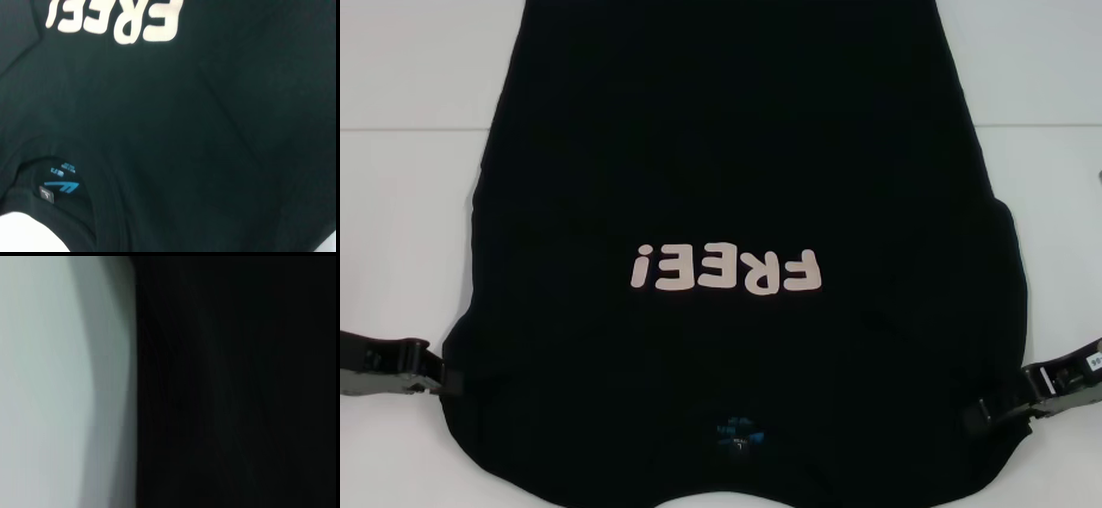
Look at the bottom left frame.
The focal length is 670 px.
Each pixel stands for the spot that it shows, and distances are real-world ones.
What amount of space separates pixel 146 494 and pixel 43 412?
1.60 inches

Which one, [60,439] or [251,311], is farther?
[251,311]

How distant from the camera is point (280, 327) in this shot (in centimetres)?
25.2

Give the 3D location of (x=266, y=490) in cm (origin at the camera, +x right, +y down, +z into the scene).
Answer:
(3.2, 3.6, 22.6)

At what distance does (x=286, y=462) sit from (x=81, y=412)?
0.08 m

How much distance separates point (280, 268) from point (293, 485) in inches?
3.30

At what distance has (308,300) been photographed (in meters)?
0.27

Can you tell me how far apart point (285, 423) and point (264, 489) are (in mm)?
28

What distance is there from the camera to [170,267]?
22.5 cm

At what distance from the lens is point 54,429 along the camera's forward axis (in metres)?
0.20

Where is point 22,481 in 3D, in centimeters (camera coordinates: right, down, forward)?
(-4.0, 2.7, 18.5)

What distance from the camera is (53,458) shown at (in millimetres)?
192

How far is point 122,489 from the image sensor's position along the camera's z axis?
20.4cm

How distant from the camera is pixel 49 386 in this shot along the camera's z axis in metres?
0.20

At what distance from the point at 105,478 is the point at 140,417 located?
24 mm

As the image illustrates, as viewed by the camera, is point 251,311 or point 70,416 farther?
point 251,311

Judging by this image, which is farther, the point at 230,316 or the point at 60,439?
the point at 230,316

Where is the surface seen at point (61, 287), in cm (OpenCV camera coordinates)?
(-3.3, -2.9, 20.7)

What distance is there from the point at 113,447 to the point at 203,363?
1.60 inches

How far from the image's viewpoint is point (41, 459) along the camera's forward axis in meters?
0.19

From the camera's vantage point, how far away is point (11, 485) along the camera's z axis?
18.3 cm
